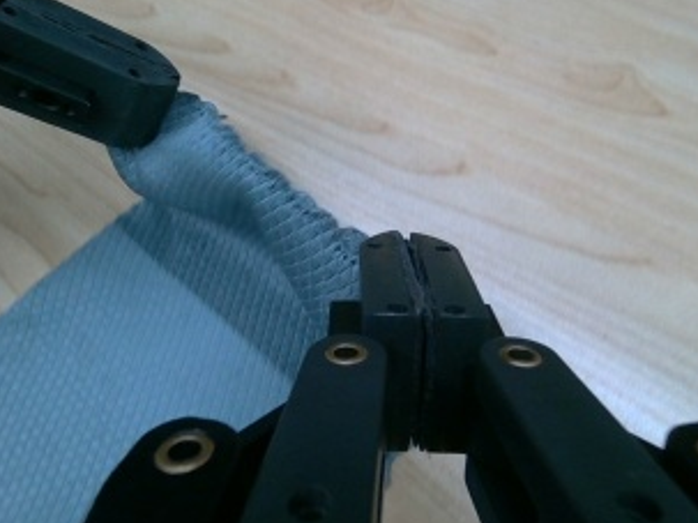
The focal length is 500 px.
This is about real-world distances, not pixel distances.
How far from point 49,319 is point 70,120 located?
0.217 feet

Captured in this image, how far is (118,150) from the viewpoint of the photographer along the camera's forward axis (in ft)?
0.453

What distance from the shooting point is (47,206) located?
0.183 m

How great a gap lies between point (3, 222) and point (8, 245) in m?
0.011

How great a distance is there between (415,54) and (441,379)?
16.1 cm

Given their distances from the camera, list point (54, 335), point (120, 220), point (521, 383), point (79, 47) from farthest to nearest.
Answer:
point (120, 220) > point (54, 335) > point (79, 47) > point (521, 383)

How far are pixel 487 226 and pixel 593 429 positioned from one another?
0.109 meters

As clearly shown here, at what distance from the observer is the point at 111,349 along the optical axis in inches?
5.72

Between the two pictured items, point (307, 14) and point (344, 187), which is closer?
point (344, 187)

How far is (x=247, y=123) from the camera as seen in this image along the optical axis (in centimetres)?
19.2

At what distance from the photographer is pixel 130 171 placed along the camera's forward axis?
140 mm

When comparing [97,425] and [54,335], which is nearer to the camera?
[97,425]

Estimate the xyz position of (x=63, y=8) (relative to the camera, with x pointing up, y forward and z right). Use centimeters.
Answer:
(6.2, 12.2, -6.9)

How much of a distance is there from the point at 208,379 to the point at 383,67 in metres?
0.138

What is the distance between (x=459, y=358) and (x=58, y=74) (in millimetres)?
110

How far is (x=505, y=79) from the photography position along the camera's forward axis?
19.1cm

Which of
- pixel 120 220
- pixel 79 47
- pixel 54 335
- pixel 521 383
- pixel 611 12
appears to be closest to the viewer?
pixel 521 383

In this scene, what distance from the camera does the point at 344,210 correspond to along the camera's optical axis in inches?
6.63

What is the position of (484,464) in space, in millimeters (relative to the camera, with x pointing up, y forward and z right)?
(-30, 73, 20)

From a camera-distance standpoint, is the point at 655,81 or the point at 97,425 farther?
the point at 655,81

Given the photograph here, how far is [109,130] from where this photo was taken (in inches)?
5.08

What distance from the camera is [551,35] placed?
0.200 metres

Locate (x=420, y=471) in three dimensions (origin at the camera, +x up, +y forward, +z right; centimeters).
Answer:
(-5.4, 12.8, 1.8)
